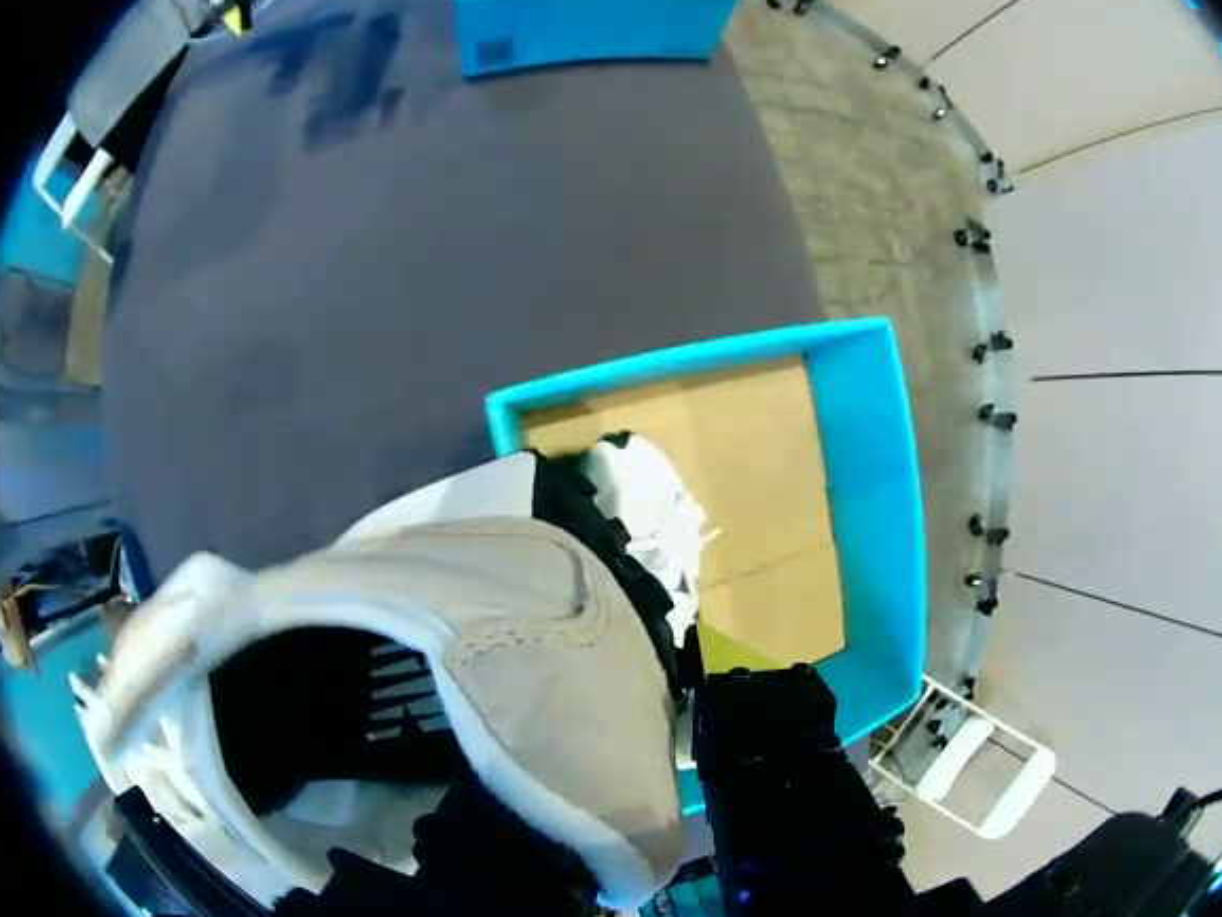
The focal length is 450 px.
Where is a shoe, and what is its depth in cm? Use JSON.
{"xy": [642, 492], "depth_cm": 34.2}
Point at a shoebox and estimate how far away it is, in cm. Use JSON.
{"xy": [784, 426], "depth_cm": 43.8}
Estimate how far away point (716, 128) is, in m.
0.407
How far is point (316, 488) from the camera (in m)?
0.338
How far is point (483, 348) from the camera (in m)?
0.372
